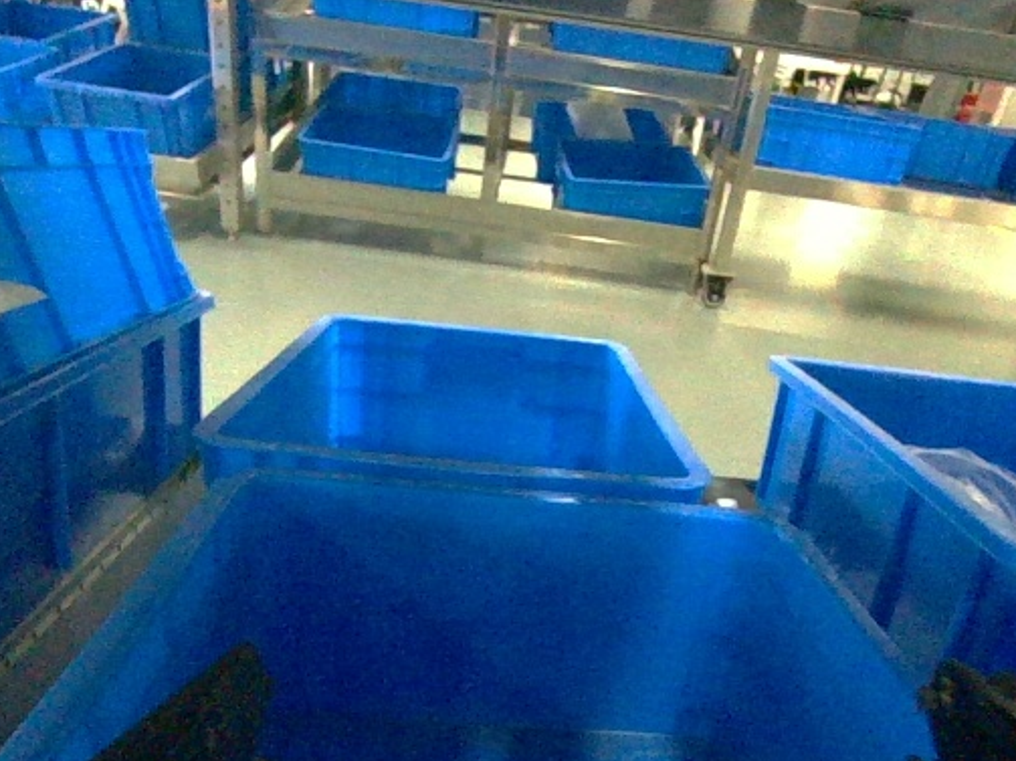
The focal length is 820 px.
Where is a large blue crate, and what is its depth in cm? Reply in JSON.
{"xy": [407, 400], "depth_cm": 87.8}
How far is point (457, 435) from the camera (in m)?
0.892
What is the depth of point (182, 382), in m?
0.799
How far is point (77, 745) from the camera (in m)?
0.257
